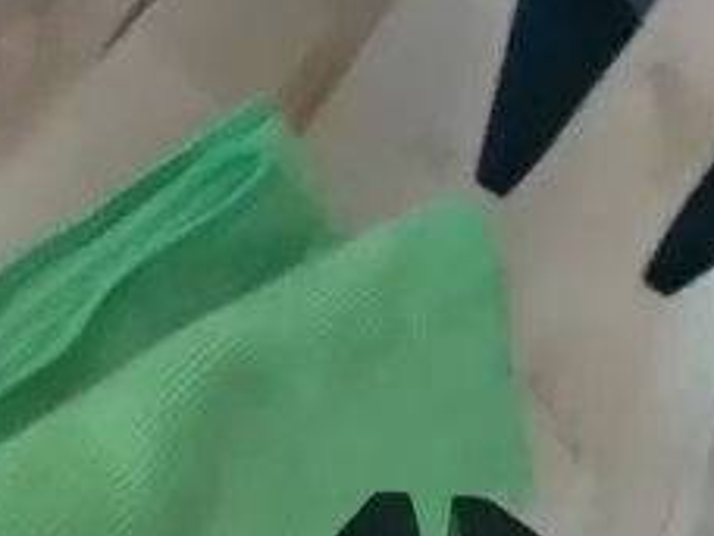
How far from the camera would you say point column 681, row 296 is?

Around 331 millimetres.

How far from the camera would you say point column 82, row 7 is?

Around 197 millimetres.

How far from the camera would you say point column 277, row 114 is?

Around 222 millimetres.

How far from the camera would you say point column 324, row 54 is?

Around 239 millimetres.

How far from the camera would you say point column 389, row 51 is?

Around 256 millimetres.

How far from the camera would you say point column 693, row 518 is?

Around 310 millimetres.

